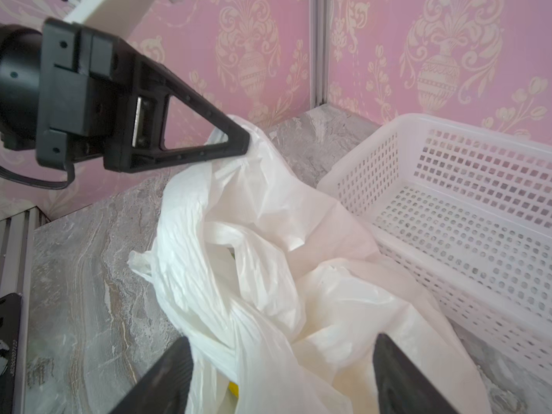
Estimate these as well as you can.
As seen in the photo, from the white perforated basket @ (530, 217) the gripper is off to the left.
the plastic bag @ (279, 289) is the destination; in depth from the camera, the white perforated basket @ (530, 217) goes closer
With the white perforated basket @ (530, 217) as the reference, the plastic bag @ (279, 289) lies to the left in the picture.
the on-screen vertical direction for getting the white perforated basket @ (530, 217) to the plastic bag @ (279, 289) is down
